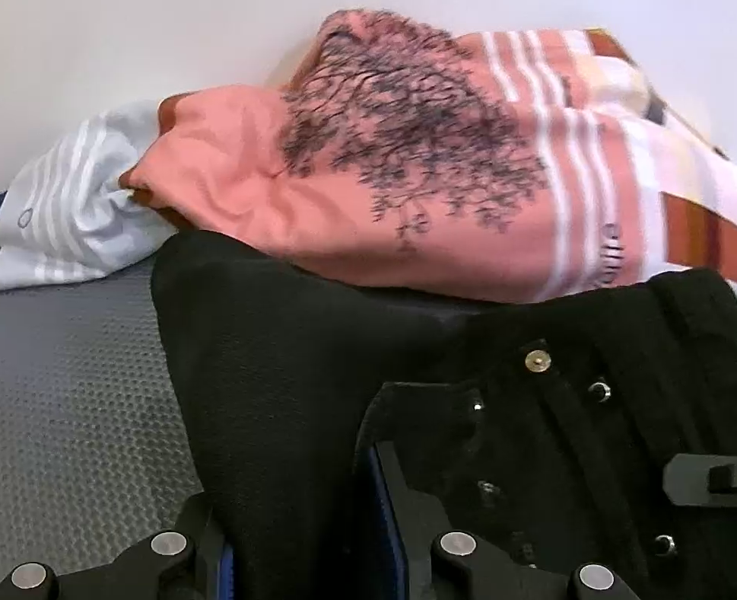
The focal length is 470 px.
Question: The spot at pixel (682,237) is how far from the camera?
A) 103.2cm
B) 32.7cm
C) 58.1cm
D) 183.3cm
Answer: B

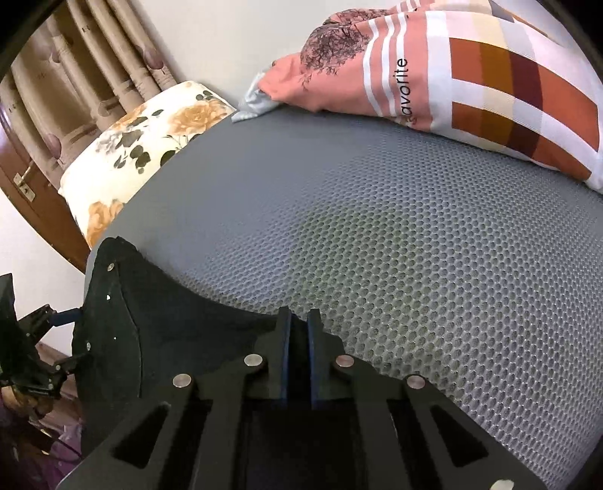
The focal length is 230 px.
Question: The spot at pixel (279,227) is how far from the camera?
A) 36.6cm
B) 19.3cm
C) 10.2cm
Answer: B

